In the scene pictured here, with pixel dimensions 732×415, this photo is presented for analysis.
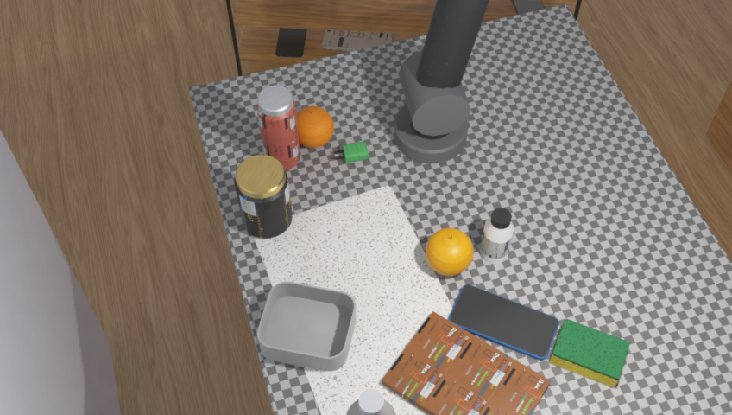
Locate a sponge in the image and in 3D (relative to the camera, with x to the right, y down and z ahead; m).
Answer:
[590,353], at (0.317, 0.206, 1.271)

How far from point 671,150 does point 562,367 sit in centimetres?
148.1

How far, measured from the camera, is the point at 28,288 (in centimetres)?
148.2

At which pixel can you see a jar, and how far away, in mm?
(263,196), 1332 mm

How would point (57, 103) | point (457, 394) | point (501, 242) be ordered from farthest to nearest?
point (57, 103) > point (501, 242) > point (457, 394)

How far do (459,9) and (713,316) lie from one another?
0.591 meters

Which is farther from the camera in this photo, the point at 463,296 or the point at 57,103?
the point at 57,103

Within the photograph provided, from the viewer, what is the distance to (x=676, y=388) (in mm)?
1273

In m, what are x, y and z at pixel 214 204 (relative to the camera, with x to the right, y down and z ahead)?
(-0.418, -0.008, 2.481)

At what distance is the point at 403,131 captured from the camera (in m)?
1.505

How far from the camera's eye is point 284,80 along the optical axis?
162.2cm

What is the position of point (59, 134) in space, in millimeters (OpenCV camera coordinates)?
(-898, -213, 2630)

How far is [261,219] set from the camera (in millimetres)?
1372

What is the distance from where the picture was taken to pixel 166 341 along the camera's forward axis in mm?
2238

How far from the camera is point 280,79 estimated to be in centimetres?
162.3

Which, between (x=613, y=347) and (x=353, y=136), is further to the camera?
(x=353, y=136)

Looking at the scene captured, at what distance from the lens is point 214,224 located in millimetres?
2442

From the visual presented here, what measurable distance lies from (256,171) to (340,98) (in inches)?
12.14

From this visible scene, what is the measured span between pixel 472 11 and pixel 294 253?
0.456 metres
